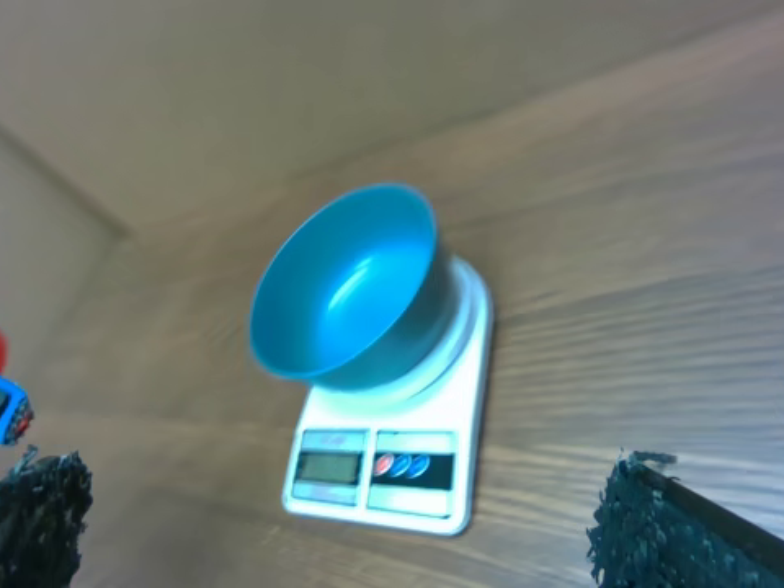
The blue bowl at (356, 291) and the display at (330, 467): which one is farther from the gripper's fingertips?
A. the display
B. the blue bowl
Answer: B.
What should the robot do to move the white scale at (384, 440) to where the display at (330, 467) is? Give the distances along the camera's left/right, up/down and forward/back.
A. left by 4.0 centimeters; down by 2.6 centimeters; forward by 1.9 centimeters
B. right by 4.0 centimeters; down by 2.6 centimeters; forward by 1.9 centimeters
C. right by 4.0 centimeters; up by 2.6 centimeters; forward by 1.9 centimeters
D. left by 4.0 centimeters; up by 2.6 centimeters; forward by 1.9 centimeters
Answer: A.
